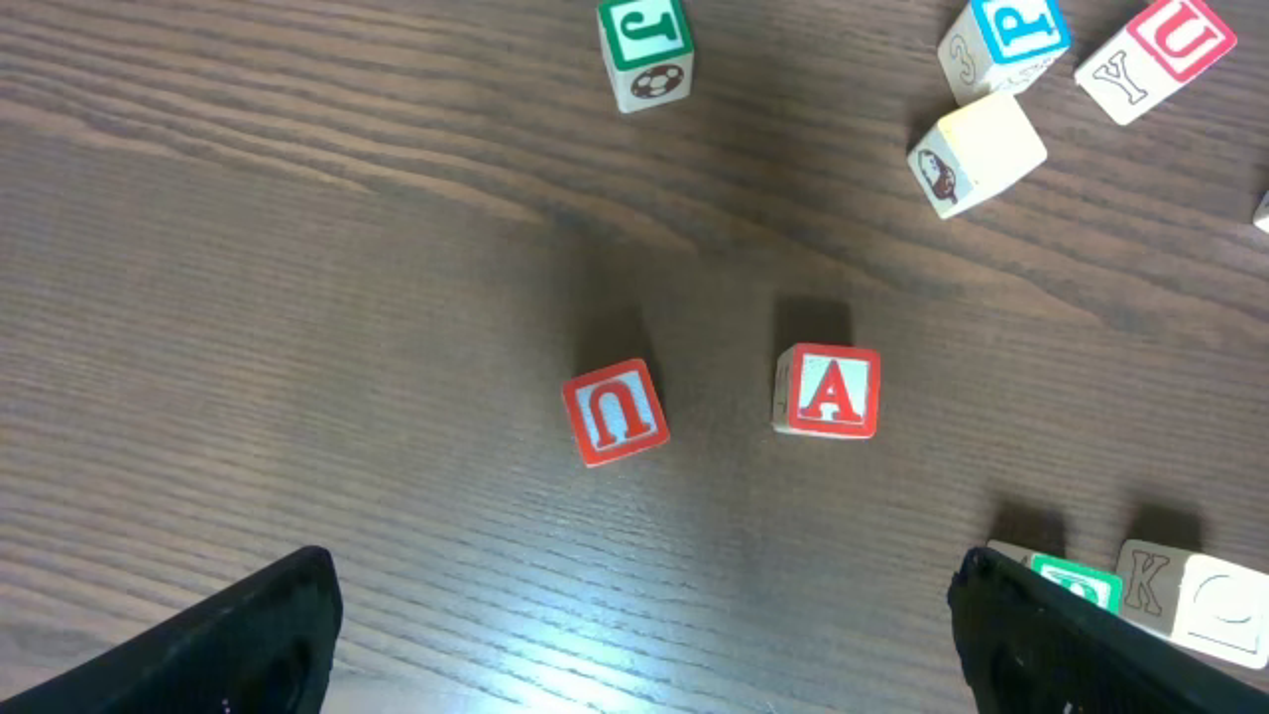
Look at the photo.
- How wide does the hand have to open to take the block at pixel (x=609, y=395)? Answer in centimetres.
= 3.0
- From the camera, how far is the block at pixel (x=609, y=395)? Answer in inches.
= 8.6
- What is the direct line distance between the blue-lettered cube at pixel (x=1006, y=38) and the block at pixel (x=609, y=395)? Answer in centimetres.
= 19.4
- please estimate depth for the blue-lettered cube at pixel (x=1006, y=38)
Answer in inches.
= 9.1
